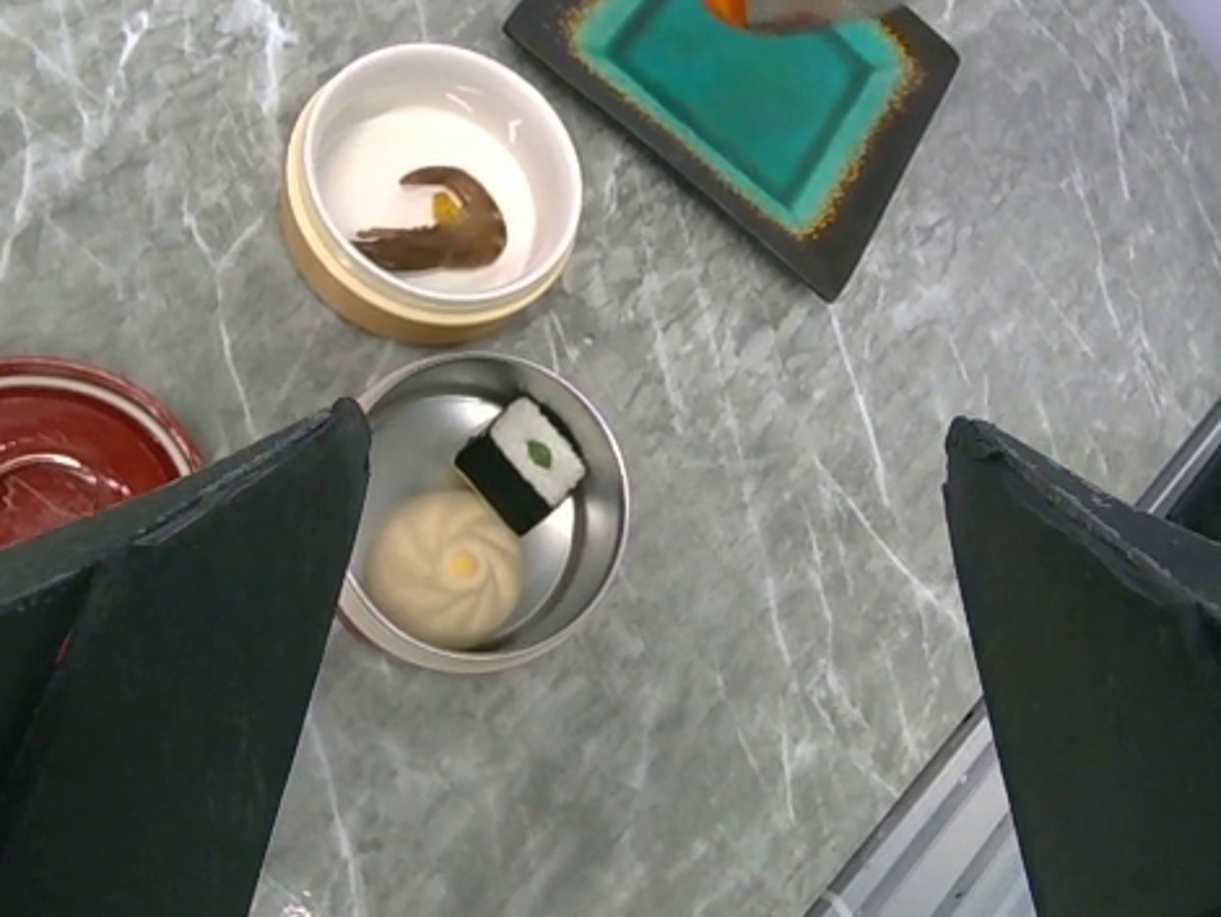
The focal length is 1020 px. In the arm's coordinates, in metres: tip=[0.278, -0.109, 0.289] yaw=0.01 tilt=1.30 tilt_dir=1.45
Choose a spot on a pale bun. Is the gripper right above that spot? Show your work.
Pale bun: pixel (437, 562)
Spot straight below the gripper: (374, 596)
Error right in the picture ≈ 0.022 m
Error up in the picture ≈ 0.015 m
Picture right, in the arm's axes = (cos(yaw), sin(yaw)) = (cos(0.01), sin(0.01)) = (1.000, 0.010)
Picture up, in the arm's axes = (-sin(yaw), cos(yaw)) = (-0.010, 1.000)
Move = error right × picture right + error up × picture up = 0.022 × (1.000, 0.010) + 0.015 × (-0.010, 1.000) = (0.022, 0.015) m
New position = tip + move = (0.278, -0.109) + (0.022, 0.015) = (0.300, -0.094) m
Distance to move = √(0.022² + 0.015²) = 0.027 m
Lined up (within 0.02 m)? 0.027 ≥ 0.02, so no
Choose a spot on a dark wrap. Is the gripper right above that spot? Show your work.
Dark wrap: pixel (518, 461)
Spot straight below the gripper: (374, 596)
Error right in the picture ≈ 0.047 m
Error up in the picture ≈ 0.054 m
Picture right, in the arm's axes = (cos(yaw), sin(yaw)) = (cos(0.01), sin(0.01)) = (1.000, 0.010)
Picture up, in the arm's axes = (-sin(yaw), cos(yaw)) = (-0.010, 1.000)
Move = error right × picture right + error up × picture up = 0.047 × (1.000, 0.010) + 0.054 × (-0.010, 1.000) = (0.046, 0.054) m
New position = tip + move = (0.278, -0.109) + (0.046, 0.054) = (0.324, -0.055) m
Distance to move = √(0.046² + 0.054²) = 0.071 m
Lined up (within 0.02 m)? 0.071 ≥ 0.02, so no
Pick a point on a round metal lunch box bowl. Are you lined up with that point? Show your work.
Round metal lunch box bowl: pixel (606, 466)
Spot straight below the gripper: (374, 596)
Error right in the picture ≈ 0.085 m
Error up in the picture ≈ 0.057 m
Picture right, in the arm's axes = (cos(yaw), sin(yaw)) = (cos(0.01), sin(0.01)) = (1.000, 0.010)
Picture up, in the arm's axes = (-sin(yaw), cos(yaw)) = (-0.010, 1.000)
Move = error right × picture right + error up × picture up = 0.085 × (1.000, 0.010) + 0.057 × (-0.010, 1.000) = (0.084, 0.058) m
New position = tip + move = (0.278, -0.109) + (0.084, 0.058) = (0.362, -0.051) m
Distance to move = √(0.084² + 0.058²) = 0.102 m
Lined up (within 0.02 m)? 0.102 ≥ 0.02, so no
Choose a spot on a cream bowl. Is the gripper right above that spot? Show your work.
Cream bowl: pixel (320, 258)
Spot straight below the gripper: (374, 596)
Error right in the picture ≈ -0.034 m
Error up in the picture ≈ 0.120 m
Picture right, in the arm's axes = (cos(yaw), sin(yaw)) = (cos(0.01), sin(0.01)) = (1.000, 0.010)
Picture up, in the arm's axes = (-sin(yaw), cos(yaw)) = (-0.010, 1.000)
Move = error right × picture right + error up × picture up = -0.034 × (1.000, 0.010) + 0.120 × (-0.010, 1.000) = (-0.035, 0.120) m
New position = tip + move = (0.278, -0.109) + (-0.035, 0.120) = (0.243, 0.011) m
Distance to move = √((-0.035)² + 0.120²) = 0.125 m
Lined up (within 0.02 m)? 0.125 ≥ 0.02, so no
